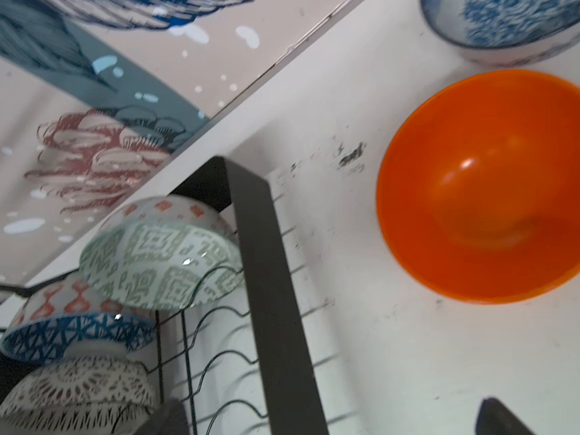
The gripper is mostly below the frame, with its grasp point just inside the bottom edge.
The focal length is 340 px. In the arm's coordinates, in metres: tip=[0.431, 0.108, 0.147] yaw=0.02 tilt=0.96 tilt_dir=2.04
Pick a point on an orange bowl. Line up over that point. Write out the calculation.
Orange bowl: at (501, 191)
Going straight down, the gripper lands at: (455, 389)
Error right in the picture: about 0.043 m
Error up in the picture: about 0.103 m
Picture right, in the arm's axes = (cos(yaw), sin(yaw)) = (cos(0.02), sin(0.02)) = (1.000, 0.020)
Picture up, in the arm's axes = (-sin(yaw), cos(yaw)) = (-0.020, 1.000)
Move = error right * picture right + error up * picture up = 0.043 * (1.000, 0.020) + 0.103 * (-0.020, 1.000) = (0.041, 0.104) m
New position = tip + move = (0.431, 0.108) + (0.041, 0.104) = (0.472, 0.212) m
Distance to move = sqrt(0.041^2 + 0.104^2) = 0.112 m
Lined up before moving (within 0.02 m)? 0.112 >= 0.02, so no
